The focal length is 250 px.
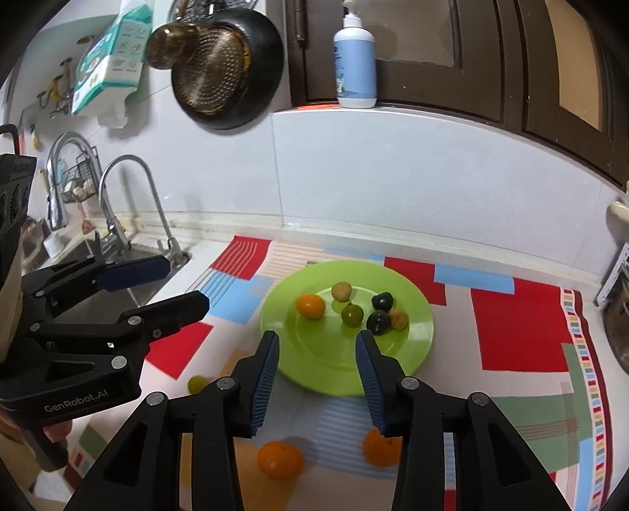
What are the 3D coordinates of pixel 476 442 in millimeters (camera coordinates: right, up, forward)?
(44, -49, 40)

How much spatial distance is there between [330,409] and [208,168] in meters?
0.46

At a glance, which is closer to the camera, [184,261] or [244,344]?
[244,344]

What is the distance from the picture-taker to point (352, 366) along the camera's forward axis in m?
0.25

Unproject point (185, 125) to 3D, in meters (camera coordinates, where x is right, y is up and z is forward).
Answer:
(-0.254, 0.261, 0.386)

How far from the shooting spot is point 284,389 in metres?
0.24

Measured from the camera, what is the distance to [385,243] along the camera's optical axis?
390mm

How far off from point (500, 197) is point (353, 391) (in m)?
0.34

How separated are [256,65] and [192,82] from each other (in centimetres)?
12.2

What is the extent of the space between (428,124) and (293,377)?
0.36 m

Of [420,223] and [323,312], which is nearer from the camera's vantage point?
[323,312]

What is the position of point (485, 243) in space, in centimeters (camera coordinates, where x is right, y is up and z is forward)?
(28.6, 2.5, 34.0)

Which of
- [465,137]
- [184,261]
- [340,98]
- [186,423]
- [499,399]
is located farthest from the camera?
[184,261]

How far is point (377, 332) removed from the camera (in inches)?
10.91

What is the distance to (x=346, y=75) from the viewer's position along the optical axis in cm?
28.0

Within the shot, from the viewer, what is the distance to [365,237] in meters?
0.40

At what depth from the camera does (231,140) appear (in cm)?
38.4

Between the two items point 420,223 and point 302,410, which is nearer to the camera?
point 302,410

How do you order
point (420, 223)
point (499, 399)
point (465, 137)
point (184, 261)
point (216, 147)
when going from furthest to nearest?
point (184, 261) > point (216, 147) > point (420, 223) > point (465, 137) > point (499, 399)

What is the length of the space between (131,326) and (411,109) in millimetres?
428

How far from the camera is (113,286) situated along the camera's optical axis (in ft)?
0.41

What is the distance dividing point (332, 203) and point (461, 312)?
267 mm

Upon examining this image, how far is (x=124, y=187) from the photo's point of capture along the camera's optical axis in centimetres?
54.8
